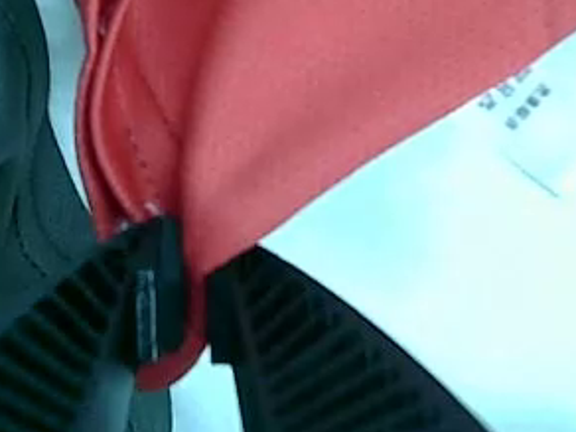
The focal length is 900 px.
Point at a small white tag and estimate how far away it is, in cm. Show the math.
Position in the image: (551, 131)
Endpoints: (511, 163), (570, 89)
Apparent span = sqrt((570 - 511)^2 + (163 - 89)^2) = 95 px
True span: about 1.7 cm
Depth = focal length * true span / apparent span = 900 * 1.7 / 95 = 16.1 cm
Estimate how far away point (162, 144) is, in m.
0.143
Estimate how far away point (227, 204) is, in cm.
13.3
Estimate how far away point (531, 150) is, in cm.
16.1
